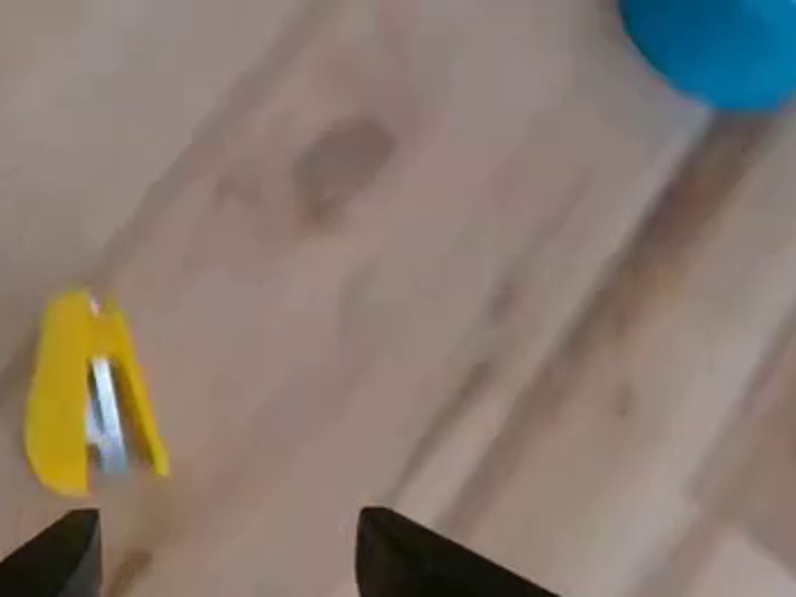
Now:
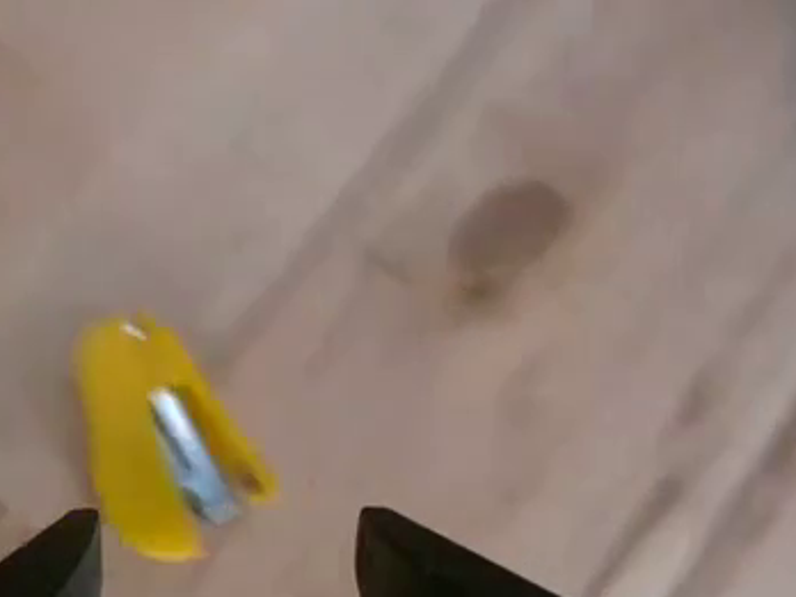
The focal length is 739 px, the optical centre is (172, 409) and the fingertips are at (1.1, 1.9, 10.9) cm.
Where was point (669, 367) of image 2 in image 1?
[480, 269]
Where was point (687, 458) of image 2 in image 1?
[496, 344]
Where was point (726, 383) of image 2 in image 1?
[528, 280]
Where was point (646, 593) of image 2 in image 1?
[460, 459]
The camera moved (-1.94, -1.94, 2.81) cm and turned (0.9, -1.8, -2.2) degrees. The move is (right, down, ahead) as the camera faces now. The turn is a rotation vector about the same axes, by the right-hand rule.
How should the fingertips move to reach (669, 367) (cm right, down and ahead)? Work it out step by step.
Match in image 1: (480, 269)
Lens distortion: small
With the camera's turn undone = (480, 269) rotated by (-0.9, 1.8, 2.2) degrees = (512, 292)
Shift in x = 512 − 669 = -157 px
Pixels from centre = 512 − 172 = 340 px
Depth = (focal length × move right − pixels from centre × move ahead) / shift = (739 × (-1.94) − 340 × 2.81) / (-157) = (-1433.66 − 955.4) / (-157) = -2389.06 / (-157) = 15.2 cm
Right of the camera = (x − centre x) × depth / focal length = (669 − 172) × 15.2 / 739 = 10.2 cm
Down from the camera = (y − centre y) × depth / focal length = (367 − 409) × 15.2 / 739 = -0.9 cm
From the fingertips = (right, down, depth) − fingertips = (10.2, -0.9, 15.2) − (1.1, 1.9, 10.9) = (9.1, -2.8, 4.3) cm
Between the fingers? no
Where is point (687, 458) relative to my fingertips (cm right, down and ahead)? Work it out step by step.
Match in image 1: (496, 344)
Lens distortion: small
With the camera's turn undone = (496, 344) rotated by (-0.9, 1.8, 2.2) degrees = (526, 368)
Shift in x = 526 − 687 = -161 px
Pixels from centre = 526 − 172 = 354 px
Depth = (focal length × move right − pixels from centre × move ahead) / shift = (739 × (-1.94) − 354 × 2.81) / (-161) = (-1433.66 − 994.74) / (-161) = -2428.4 / (-161) = 15.1 cm
Right of the camera = (x − centre x) × depth / focal length = (687 − 172) × 15.1 / 739 = 10.5 cm
Down from the camera = (y − centre y) × depth / focal length = (458 − 409) × 15.1 / 739 = 1.0 cm
From the fingertips = (right, down, depth) − fingertips = (10.5, 1.0, 15.1) − (1.1, 1.9, 10.9) = (9.4, -0.9, 4.2) cm
Between the fingers? no
